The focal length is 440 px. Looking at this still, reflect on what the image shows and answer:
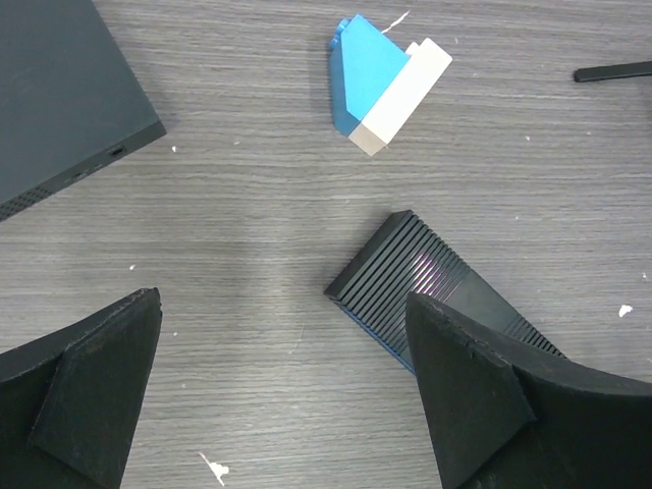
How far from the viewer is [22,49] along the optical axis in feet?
0.699

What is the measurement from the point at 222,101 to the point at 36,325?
166 millimetres

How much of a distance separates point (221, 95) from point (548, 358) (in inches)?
8.94

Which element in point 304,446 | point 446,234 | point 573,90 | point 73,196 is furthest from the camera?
point 573,90

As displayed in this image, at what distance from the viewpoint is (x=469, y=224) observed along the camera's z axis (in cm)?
28.6

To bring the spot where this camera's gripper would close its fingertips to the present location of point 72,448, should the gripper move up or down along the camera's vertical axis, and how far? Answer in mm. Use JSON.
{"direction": "down", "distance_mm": 23}

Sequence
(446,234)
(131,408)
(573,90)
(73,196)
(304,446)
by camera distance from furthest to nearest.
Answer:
(573,90) → (446,234) → (304,446) → (73,196) → (131,408)

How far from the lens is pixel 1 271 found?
22.8 centimetres

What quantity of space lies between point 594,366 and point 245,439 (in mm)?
229

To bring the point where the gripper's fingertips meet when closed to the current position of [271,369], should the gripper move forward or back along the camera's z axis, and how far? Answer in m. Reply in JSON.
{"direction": "forward", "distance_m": 0.108}

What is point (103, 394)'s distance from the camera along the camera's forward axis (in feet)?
0.326

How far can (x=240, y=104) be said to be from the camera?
260mm

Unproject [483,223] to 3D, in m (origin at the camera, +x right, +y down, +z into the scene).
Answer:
(0.099, -0.013, 0.288)

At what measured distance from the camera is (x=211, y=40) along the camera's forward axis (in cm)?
25.8

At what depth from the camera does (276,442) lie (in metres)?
0.255

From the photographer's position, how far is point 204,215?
253 mm

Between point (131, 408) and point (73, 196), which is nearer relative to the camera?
point (131, 408)

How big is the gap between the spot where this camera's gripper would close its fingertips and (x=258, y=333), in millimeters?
115

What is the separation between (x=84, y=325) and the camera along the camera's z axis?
0.334 feet

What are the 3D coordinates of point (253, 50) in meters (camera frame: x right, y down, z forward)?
(-0.044, -0.117, 0.262)

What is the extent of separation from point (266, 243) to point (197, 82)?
104 millimetres

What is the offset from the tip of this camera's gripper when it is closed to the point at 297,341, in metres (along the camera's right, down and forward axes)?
(-0.002, 0.039, 0.112)

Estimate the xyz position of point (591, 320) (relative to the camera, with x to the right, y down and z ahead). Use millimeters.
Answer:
(172, 50, 300)

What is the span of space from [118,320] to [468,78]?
0.864 ft

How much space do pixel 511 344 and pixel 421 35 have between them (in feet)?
0.798

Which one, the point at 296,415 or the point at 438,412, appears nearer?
the point at 438,412

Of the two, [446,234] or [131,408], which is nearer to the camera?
[131,408]
